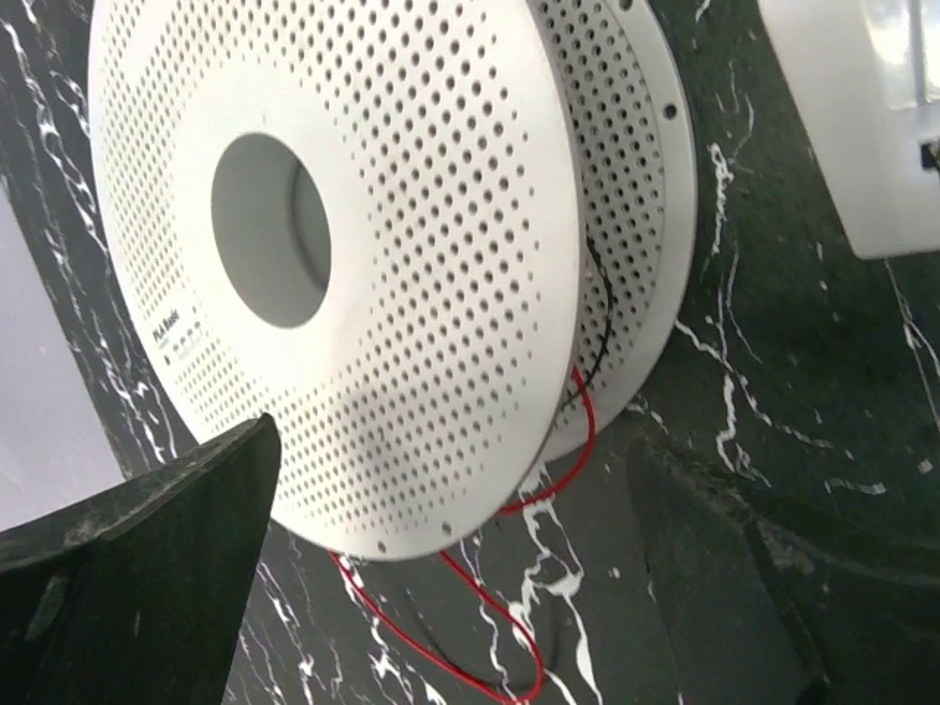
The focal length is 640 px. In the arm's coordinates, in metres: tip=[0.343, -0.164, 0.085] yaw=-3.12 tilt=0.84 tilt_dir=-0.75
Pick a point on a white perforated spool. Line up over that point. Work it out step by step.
White perforated spool: at (403, 88)
Spot straight below the gripper: (455, 430)
Gap right in the picture ≈ -0.012 m
Gap up in the picture ≈ 0.075 m
Picture right, in the arm's axes = (cos(yaw), sin(yaw)) = (cos(-3.12), sin(-3.12)) = (-1.000, -0.022)
Picture up, in the arm's axes = (-sin(yaw), cos(yaw)) = (0.022, -1.000)
Move = gap right × picture right + gap up × picture up = -0.012 × (-1.000, -0.022) + 0.075 × (0.022, -1.000) = (0.014, -0.075) m
Goal = tip + move = (0.343, -0.164) + (0.014, -0.075) = (0.357, -0.239) m
Length of the move = √(0.014² + (-0.075)²) = 0.076 m
Lined up already (within 0.02 m)? 0.076 ≥ 0.02, so no
